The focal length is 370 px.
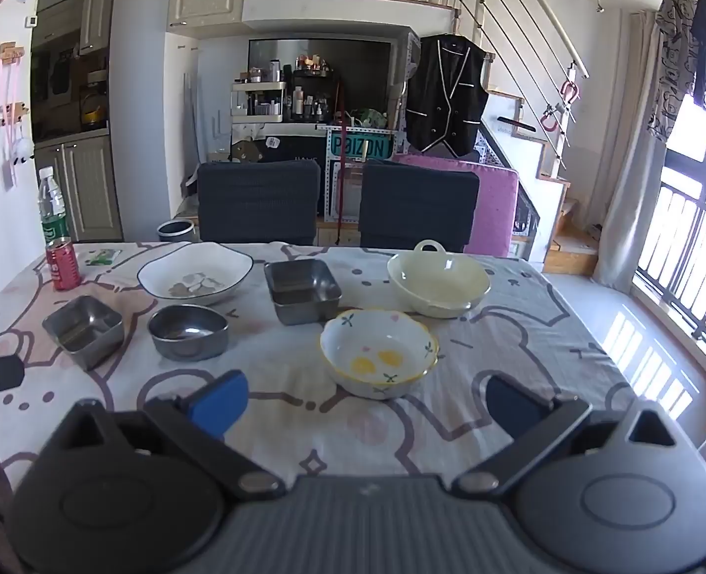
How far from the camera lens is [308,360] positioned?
469 millimetres

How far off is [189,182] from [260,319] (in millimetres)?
2196

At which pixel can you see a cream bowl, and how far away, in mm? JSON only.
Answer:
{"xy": [439, 278], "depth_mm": 635}

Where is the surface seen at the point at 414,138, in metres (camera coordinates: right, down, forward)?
(0.339, -0.840, 1.944)

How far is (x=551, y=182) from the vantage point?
213.6cm

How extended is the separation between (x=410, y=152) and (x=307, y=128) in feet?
2.042

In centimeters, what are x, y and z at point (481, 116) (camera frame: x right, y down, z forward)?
(72.6, -97.8, 185.7)

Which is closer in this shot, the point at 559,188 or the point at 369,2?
the point at 369,2

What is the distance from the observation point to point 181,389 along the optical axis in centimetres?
40.2

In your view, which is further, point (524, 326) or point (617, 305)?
point (617, 305)

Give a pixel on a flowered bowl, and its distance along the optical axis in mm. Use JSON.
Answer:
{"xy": [379, 350], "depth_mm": 487}

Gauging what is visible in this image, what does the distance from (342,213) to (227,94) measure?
1241 millimetres

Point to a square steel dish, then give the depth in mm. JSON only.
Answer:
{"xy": [83, 330], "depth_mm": 463}

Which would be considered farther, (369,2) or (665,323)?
(665,323)

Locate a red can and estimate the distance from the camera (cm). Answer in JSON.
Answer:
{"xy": [63, 263], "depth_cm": 53.1}

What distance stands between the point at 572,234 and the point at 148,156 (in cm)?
318.2

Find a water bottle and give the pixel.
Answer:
(52,210)

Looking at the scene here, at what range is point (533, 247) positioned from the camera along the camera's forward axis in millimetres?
2381

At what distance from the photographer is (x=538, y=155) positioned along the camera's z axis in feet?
6.717

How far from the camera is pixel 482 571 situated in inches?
1.41

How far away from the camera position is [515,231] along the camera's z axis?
7.675 feet

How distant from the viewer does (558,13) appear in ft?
6.261

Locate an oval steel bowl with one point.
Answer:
(188,332)
